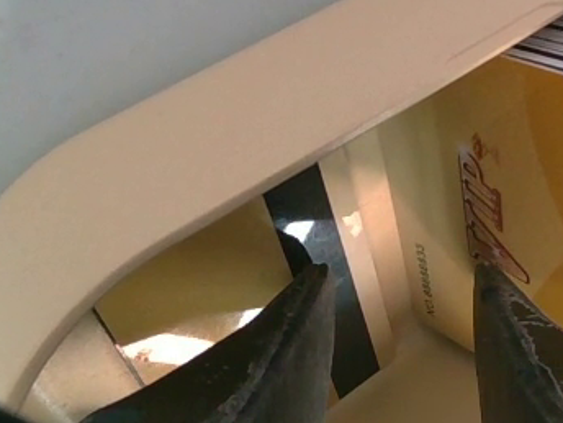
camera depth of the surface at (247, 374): 0.09 metres
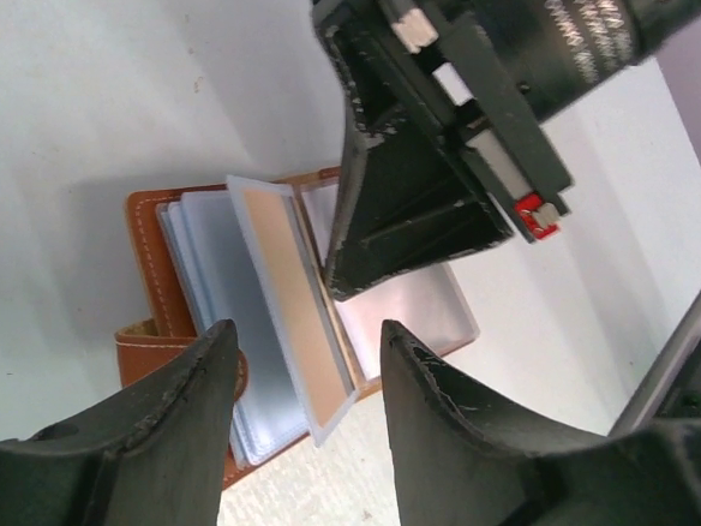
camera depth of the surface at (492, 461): 0.06 metres
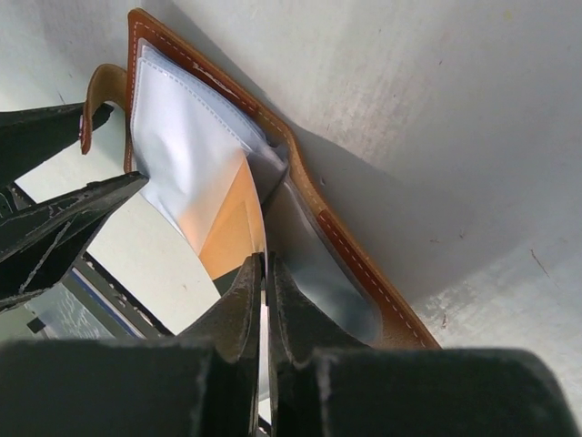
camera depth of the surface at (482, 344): 0.13 metres
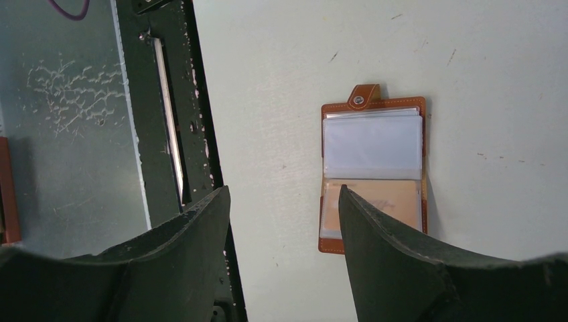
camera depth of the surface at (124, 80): 0.43 metres
